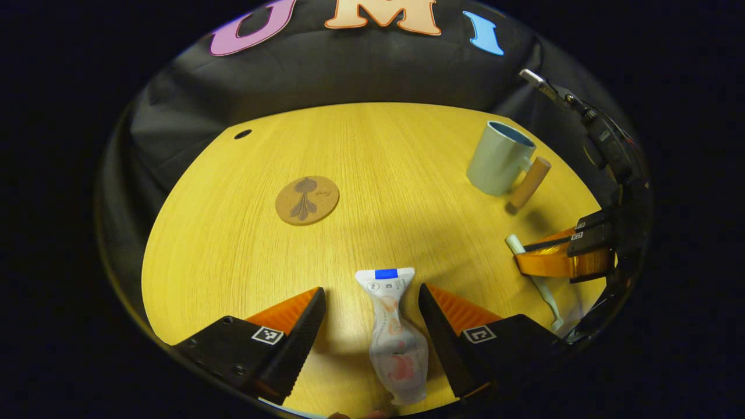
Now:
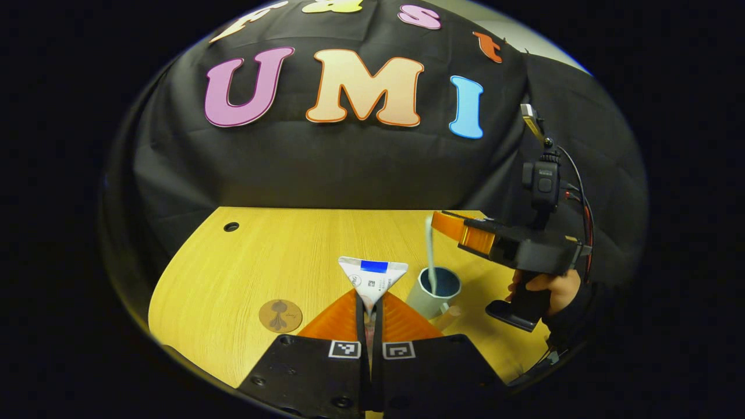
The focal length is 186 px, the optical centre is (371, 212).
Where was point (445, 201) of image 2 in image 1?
[474, 103]
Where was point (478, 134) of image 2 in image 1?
[500, 52]
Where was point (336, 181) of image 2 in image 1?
[359, 78]
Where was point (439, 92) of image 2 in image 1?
[456, 13]
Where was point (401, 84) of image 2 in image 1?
[418, 6]
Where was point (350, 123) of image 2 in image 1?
[371, 28]
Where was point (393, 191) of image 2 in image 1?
[420, 89]
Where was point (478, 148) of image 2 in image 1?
[502, 62]
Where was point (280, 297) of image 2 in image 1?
[307, 174]
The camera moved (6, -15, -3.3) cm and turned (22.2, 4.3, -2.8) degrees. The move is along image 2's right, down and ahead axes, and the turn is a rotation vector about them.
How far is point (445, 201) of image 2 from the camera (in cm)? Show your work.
In image 1: (474, 103)
Lens distortion: too large to triangulate
Depth by eye ≈ 71.7 cm
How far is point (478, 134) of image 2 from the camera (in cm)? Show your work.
In image 1: (500, 52)
Lens distortion: too large to triangulate
Depth by eye ≈ 55.3 cm
